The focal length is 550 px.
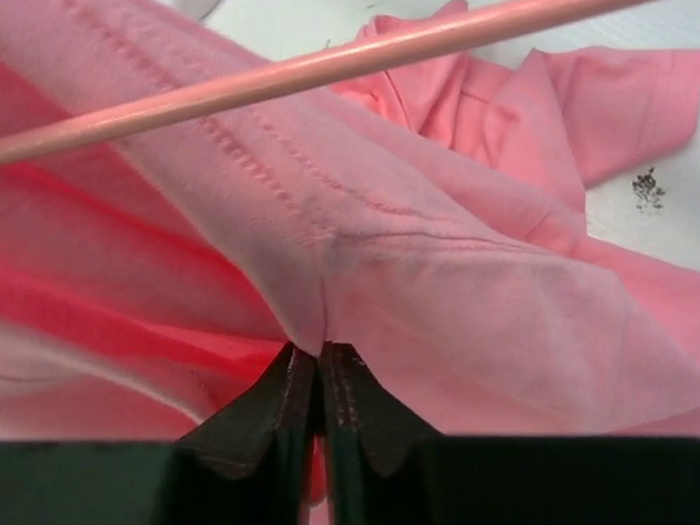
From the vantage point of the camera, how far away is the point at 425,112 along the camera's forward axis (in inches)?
11.56

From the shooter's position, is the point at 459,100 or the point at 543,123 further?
the point at 459,100

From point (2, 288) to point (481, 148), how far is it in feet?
0.765

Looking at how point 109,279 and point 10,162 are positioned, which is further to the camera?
point 109,279

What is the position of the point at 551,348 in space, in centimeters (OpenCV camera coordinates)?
(5.8, 2.5, 15.9)

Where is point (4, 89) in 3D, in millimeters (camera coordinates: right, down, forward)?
(-73, -37, 111)

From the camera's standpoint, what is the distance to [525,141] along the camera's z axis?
0.271 m

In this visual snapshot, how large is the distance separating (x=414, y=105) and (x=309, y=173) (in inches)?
7.34

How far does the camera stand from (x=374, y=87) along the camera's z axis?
0.992 feet

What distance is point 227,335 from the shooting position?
0.141 meters

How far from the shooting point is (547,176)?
0.267m

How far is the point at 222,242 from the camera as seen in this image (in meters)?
0.125

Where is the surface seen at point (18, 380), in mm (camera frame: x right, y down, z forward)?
(-86, 31, 135)

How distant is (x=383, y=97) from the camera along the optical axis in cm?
30.0

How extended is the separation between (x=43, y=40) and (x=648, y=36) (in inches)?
11.72

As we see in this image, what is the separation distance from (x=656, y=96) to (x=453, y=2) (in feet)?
0.402

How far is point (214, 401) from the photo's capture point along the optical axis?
0.446 ft

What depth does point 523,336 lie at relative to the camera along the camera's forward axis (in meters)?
0.154

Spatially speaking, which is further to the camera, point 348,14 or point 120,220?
point 348,14

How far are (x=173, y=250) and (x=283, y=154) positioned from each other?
3.8cm

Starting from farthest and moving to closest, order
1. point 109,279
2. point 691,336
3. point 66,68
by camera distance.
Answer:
point 691,336 → point 109,279 → point 66,68

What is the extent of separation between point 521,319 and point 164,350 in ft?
0.315

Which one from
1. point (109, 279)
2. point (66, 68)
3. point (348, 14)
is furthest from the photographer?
point (348, 14)
